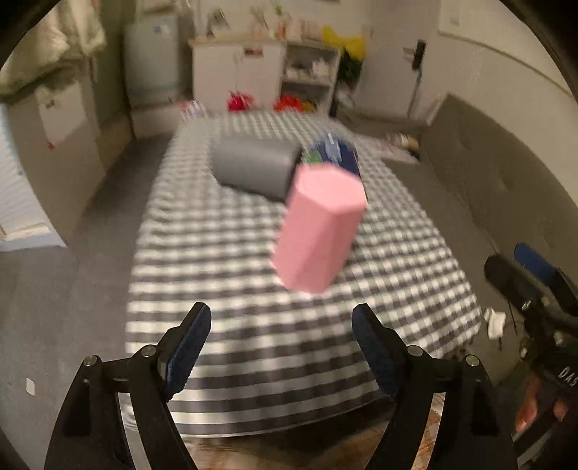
<question>will need to grip the pink box, how wide is it
Roughly is fine.</question>
<answer>2 inches</answer>
